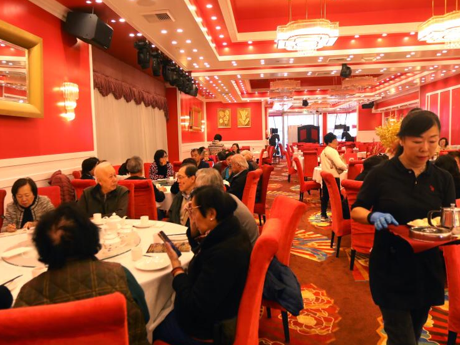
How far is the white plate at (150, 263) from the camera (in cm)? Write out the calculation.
Opposite edges: (134, 264), (169, 263)
Real size ≈ 18.7 cm
Size in the image = sqrt((169 - 134)^2 + (264 - 263)^2) = 35 px
Focal length ≈ 370 px
Depth = focal length * real size / size in the image = 370 * 18.7 / 35 = 197.7 cm
